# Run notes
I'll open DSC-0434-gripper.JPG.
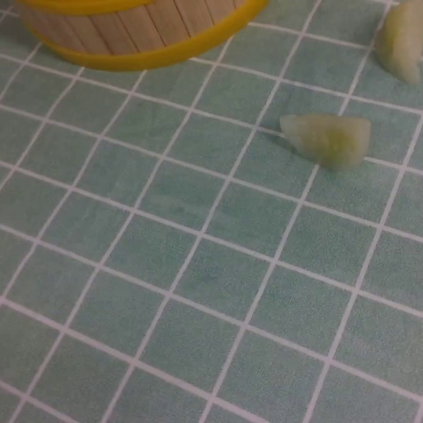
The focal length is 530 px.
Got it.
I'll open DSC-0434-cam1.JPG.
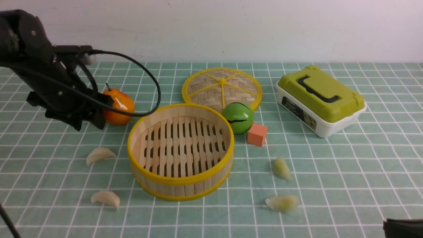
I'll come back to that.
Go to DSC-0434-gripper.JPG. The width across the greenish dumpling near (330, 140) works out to 0.031 m.
